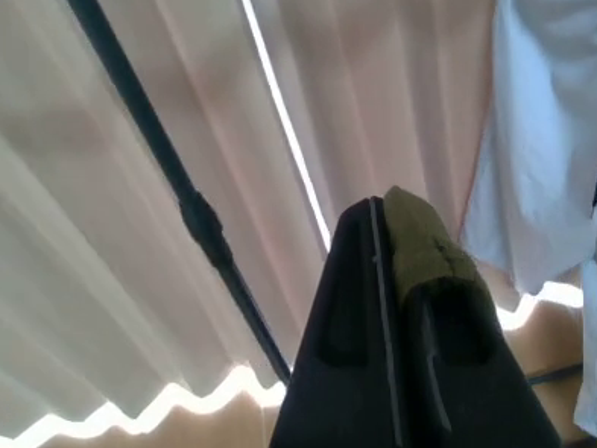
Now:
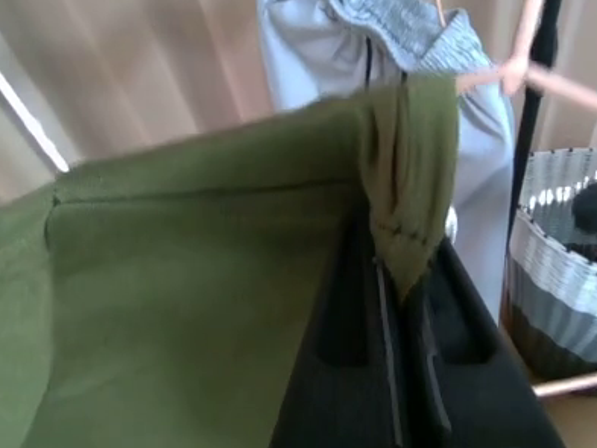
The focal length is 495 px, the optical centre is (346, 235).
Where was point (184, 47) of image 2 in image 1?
[417, 27]
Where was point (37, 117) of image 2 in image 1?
[278, 84]
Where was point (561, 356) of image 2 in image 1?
out of view
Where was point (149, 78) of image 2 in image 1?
[379, 55]
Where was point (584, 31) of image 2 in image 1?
out of view
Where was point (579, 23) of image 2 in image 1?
out of view
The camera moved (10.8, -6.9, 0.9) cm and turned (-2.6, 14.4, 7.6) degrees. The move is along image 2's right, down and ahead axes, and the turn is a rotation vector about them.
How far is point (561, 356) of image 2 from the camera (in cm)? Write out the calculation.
Match in image 1: out of view, so can't triangulate
Estimated depth ≈ 102.4 cm
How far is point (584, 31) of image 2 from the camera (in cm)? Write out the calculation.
Match in image 1: out of view, so can't triangulate
Estimated depth ≈ 98.4 cm
